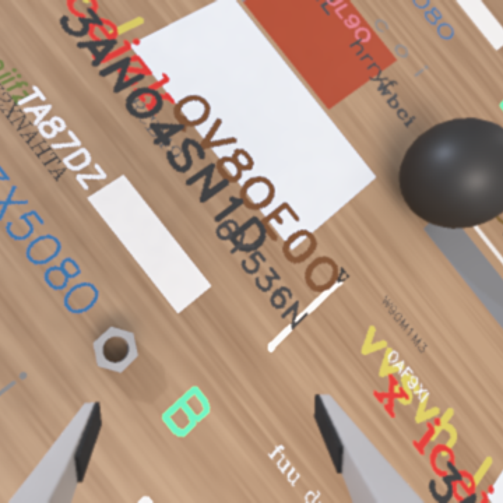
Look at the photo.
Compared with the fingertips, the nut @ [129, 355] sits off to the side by 0.04 meters to the left.
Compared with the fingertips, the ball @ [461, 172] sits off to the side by 0.14 meters to the right.
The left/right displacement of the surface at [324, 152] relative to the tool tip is 0.08 meters to the right.
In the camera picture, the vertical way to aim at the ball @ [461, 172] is up.
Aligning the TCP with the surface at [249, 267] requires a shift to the right.
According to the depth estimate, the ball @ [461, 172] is 0.24 meters from the camera.
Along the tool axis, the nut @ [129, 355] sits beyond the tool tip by 0.08 meters.
